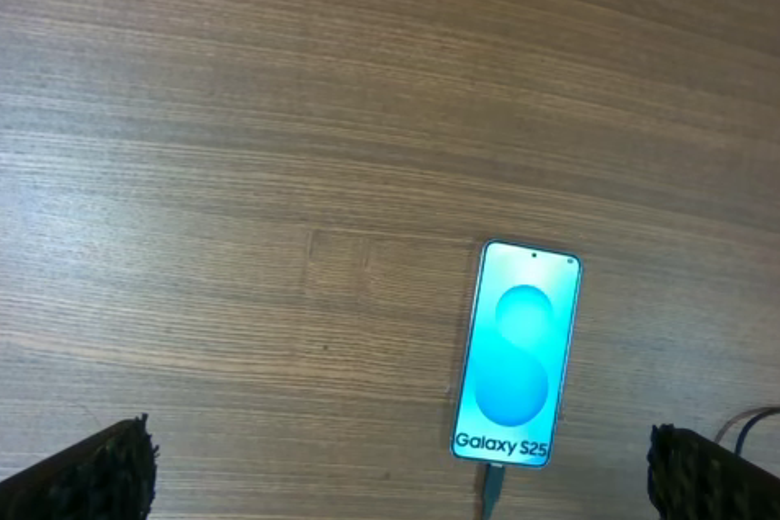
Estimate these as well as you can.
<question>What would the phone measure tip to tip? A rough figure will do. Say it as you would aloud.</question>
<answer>six inches</answer>
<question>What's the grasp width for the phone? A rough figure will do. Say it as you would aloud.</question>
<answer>three inches</answer>
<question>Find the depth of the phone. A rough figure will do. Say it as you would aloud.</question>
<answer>fourteen inches</answer>
